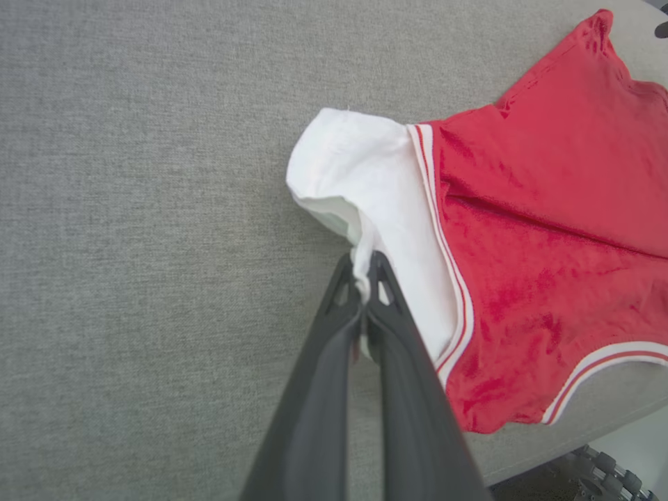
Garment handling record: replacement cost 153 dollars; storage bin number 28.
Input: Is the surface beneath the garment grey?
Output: Yes, it is grey.
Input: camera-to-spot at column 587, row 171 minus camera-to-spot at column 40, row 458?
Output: 0.113m
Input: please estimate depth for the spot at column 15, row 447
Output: 0.126m
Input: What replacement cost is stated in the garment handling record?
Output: The stated replacement cost is 153 dollars.
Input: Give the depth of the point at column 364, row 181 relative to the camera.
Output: 0.162m
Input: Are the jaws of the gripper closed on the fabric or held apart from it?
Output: The jaws are closed on the edge of the white fabric.
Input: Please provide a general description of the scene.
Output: A dark gripper is pinching the white part of a red and white garment. The garment lies on a grey, fabric-like surface, and its white trim carries red stripes. A dark, textured object is partly visible in the lower right corner.
